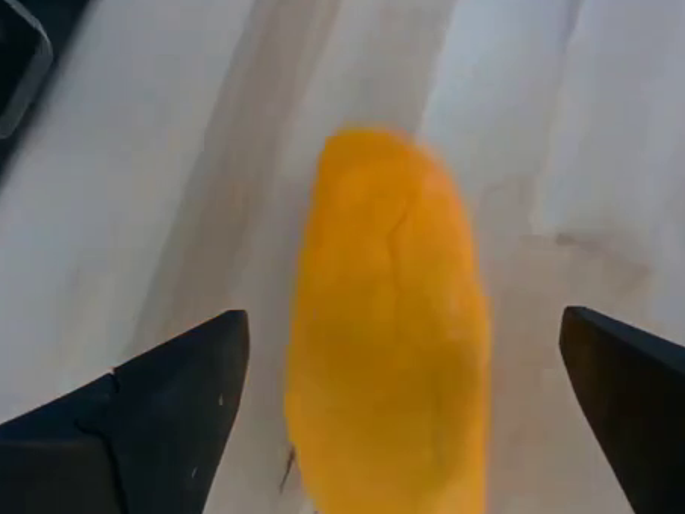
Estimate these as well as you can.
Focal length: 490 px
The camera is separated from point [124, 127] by 0.19 metres.
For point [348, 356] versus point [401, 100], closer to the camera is point [348, 356].
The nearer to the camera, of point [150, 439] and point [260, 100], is point [150, 439].
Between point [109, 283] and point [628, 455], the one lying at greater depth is point [109, 283].
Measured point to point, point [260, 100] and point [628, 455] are 0.16 metres apart.
